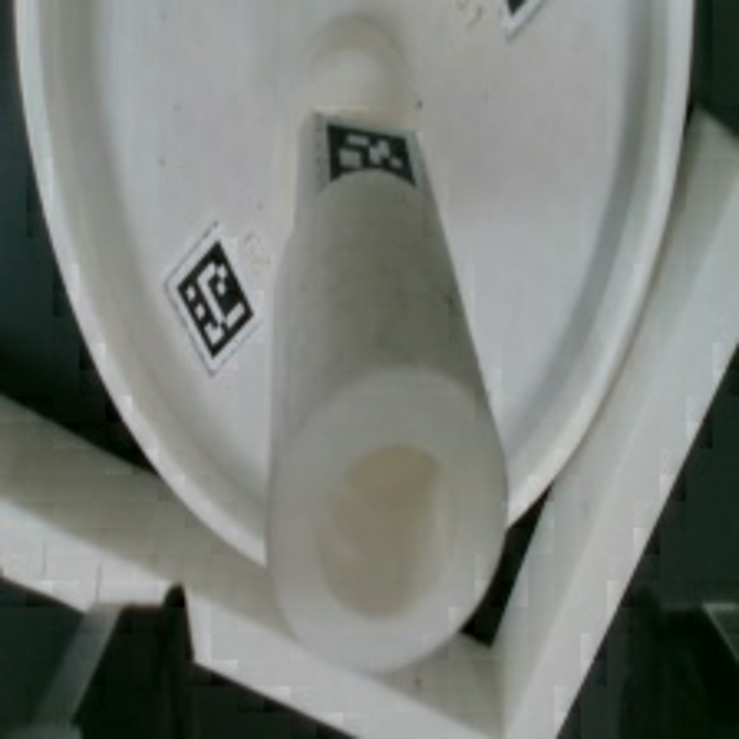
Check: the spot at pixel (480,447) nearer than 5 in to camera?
Yes

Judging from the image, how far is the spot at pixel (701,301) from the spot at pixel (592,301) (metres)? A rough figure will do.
Just about 0.03 m.

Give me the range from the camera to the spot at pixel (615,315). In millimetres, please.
The spot at pixel (615,315) sits about 176 mm away.

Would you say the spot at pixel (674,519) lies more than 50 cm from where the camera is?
No

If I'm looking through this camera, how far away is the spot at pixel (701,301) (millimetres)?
I'd estimate 160 mm.

